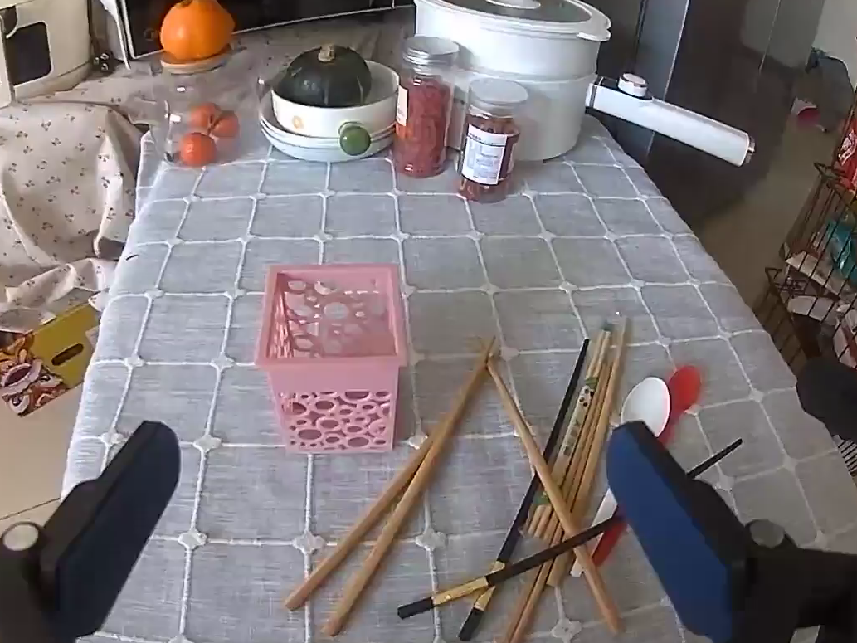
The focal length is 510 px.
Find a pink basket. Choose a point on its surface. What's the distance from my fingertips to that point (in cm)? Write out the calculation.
Where the fingertips would meet: pixel (389, 416), depth ≈ 13.1 cm
Pink basket: pixel (323, 392), depth ≈ 27.0 cm
Forward = object depth - fingertip depth = 27.0 - 13.1 = 13.9 cm
Right of the fingertips ≈ -3.6 cm
Down from the fingertips ≈ 2.4 cm
Distance = √(forward² + right² + down²) = √(13.9² + (-3.6)² + 2.4²) = 14.6 cm
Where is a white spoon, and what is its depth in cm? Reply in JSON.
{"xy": [645, 403], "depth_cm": 33.2}
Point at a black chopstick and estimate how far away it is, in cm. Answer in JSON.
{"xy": [484, 582], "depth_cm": 24.9}
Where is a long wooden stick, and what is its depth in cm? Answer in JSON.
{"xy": [447, 426], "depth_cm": 32.9}
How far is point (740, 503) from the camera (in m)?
0.275
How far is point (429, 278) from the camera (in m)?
0.442
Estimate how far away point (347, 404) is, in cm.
27.9
